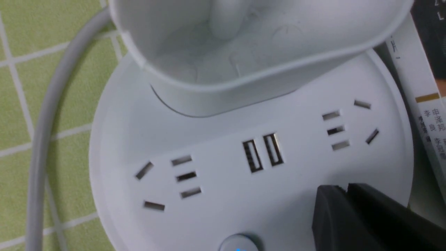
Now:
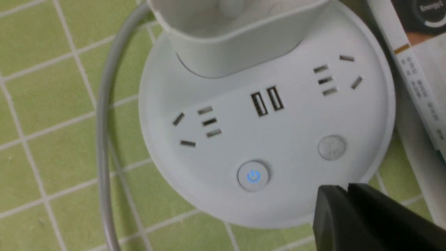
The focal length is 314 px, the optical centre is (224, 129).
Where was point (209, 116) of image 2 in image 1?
[186, 169]
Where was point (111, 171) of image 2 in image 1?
[46, 227]
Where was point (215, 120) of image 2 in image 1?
[194, 174]
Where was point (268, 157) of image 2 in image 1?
[260, 225]
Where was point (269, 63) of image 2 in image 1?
[269, 104]
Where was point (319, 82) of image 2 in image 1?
[328, 132]
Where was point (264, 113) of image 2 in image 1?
[257, 167]
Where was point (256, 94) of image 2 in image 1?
[249, 142]
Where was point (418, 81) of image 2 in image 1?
[445, 139]
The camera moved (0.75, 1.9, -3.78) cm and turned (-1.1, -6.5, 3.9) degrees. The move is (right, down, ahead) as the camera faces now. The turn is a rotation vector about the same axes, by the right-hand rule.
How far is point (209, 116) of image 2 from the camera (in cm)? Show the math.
Match in image 1: (186, 169)
Lens distortion: small
With the camera's turn undone = (186, 169) rotated by (1.1, 6.5, -3.9) degrees = (224, 164)
Parallax in y = 164 - 116 = 48 px
Pixels from centre = 164 - 129 = 35 px
Depth = (focal length · move down - pixels from centre · move ahead) / parallax = (314 · 1.9 - 35 · (-3.78)) / 48 = (596.6 - (-132.3)) / 48 = 728.9 / 48 = 15.2 cm
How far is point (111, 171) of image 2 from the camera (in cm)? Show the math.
Match in image 1: (46, 227)
Lens distortion: small
With the camera's turn undone = (46, 227) rotated by (1.1, 6.5, -3.9) degrees = (98, 225)
Parallax in y = 225 - 171 = 54 px
Pixels from centre = 225 - 129 = 96 px
Depth = (focal length · move down - pixels from centre · move ahead) / parallax = (314 · 1.9 - 96 · (-3.78)) / 54 = (596.6 - (-362.88)) / 54 = 959.48 / 54 = 17.8 cm
